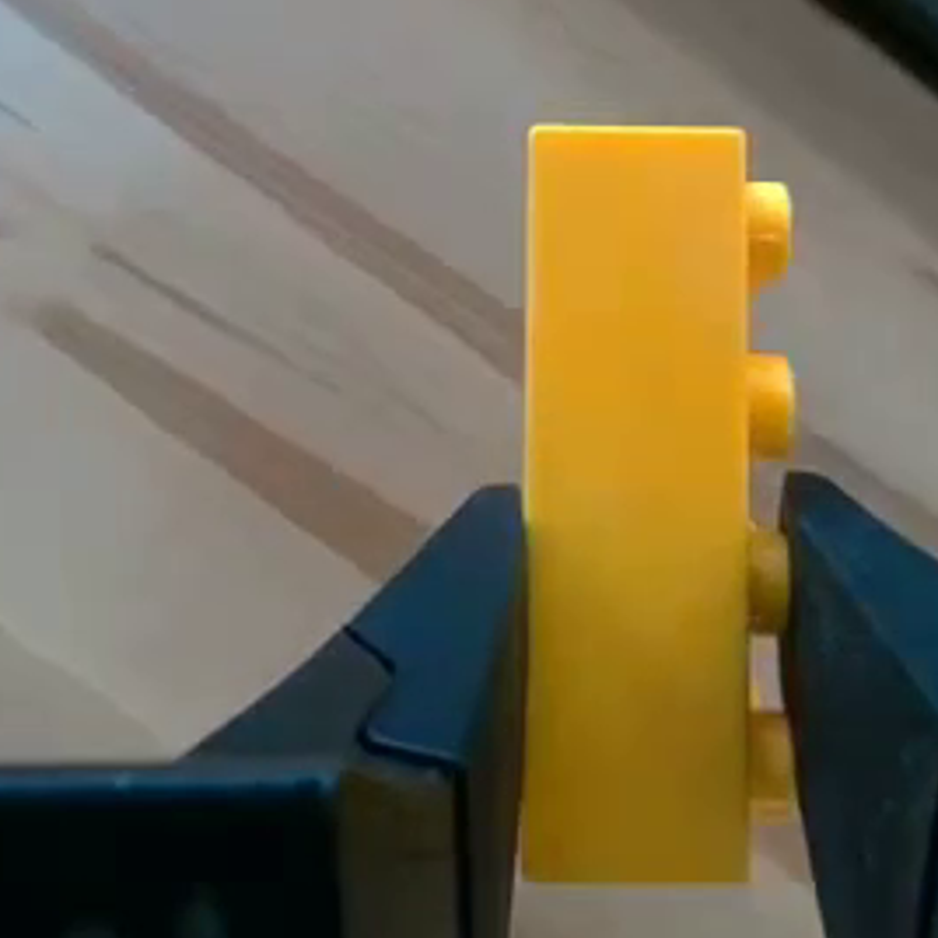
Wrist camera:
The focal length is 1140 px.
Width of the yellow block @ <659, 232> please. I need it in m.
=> approximately 0.019 m
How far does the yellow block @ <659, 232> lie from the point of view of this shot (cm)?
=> approximately 9.8 cm
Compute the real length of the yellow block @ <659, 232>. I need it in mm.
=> approximately 63 mm
